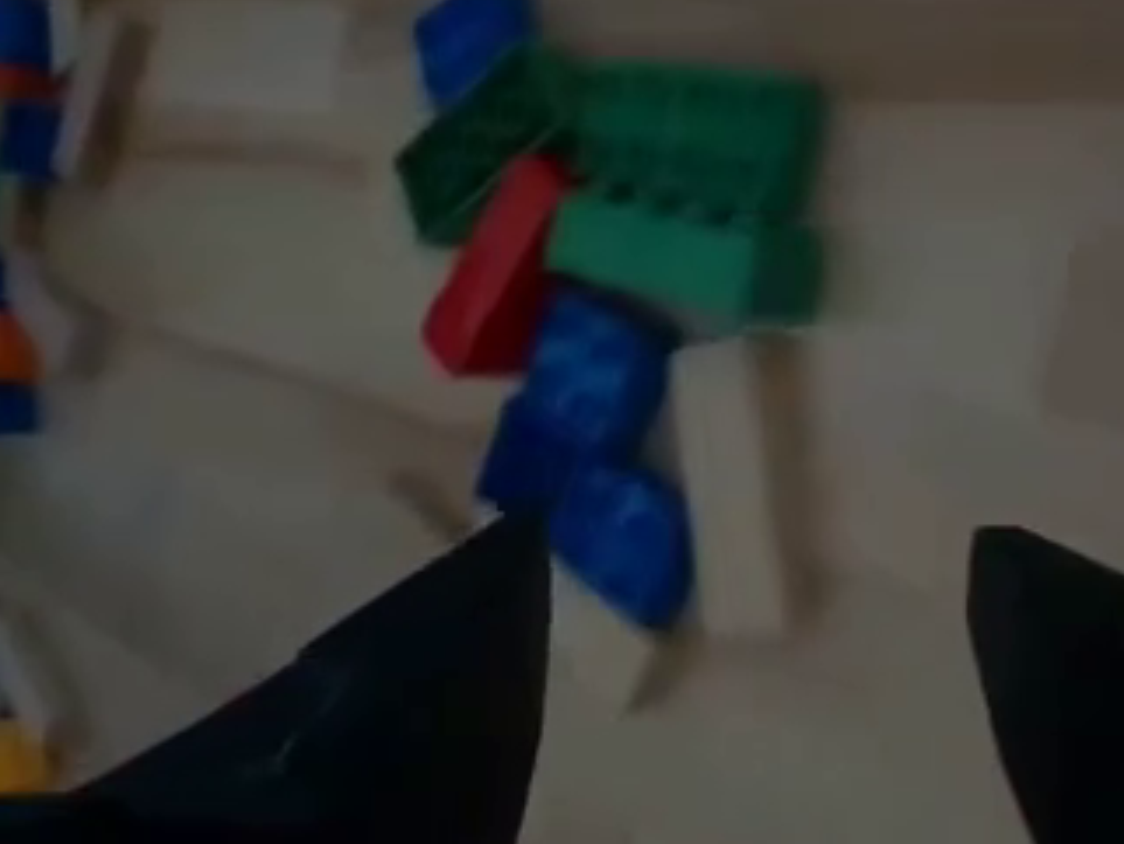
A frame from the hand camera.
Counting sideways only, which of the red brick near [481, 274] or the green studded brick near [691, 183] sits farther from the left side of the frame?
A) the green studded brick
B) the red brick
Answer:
A
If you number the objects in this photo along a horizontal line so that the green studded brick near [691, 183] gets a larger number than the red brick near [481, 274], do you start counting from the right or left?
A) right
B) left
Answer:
B
